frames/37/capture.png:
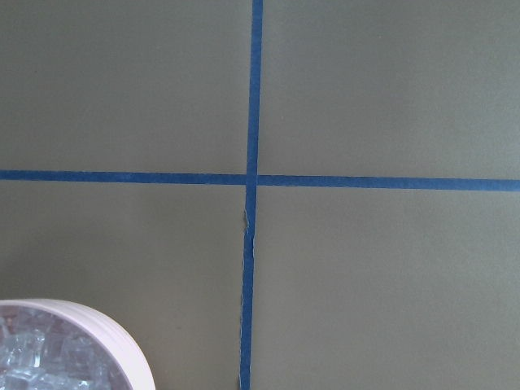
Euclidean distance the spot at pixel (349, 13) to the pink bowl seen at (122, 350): 34.1 cm
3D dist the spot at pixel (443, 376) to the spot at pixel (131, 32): 42.8 cm
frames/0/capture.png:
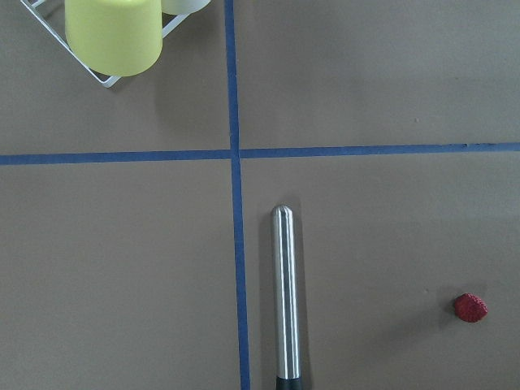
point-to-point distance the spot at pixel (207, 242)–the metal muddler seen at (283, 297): 9.8 cm
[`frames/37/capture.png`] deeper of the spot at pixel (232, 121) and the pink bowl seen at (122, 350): the spot at pixel (232, 121)
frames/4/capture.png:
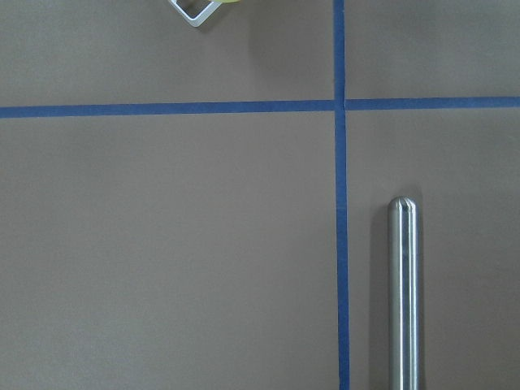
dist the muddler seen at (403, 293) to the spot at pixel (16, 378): 36.3 cm
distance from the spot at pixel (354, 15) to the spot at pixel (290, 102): 9.6 cm
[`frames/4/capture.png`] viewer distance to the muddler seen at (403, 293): 33.8 cm
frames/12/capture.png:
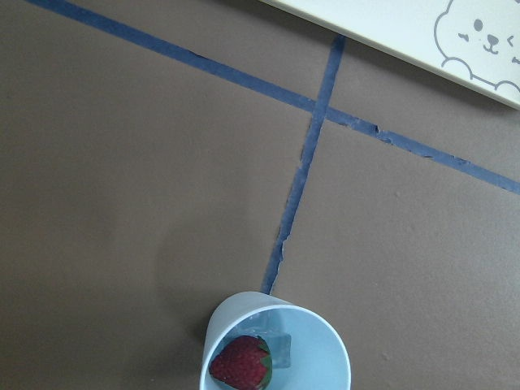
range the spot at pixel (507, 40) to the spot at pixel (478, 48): 3.2 cm
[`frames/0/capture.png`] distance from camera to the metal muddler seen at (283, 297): 39.0 cm
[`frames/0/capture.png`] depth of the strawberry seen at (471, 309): 40.2 cm
